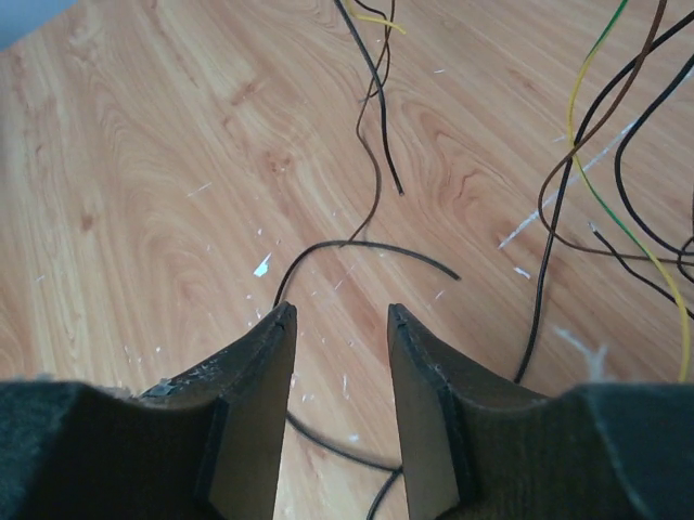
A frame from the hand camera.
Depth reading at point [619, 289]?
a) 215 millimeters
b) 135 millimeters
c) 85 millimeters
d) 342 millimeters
a

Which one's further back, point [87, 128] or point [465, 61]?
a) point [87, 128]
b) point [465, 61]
a

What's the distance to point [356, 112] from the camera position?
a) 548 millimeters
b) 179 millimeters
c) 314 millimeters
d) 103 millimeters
c

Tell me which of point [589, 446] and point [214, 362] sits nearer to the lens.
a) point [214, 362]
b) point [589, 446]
b

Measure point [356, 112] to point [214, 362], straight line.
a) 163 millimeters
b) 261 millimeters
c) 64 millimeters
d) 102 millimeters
b

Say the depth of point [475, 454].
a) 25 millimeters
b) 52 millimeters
b

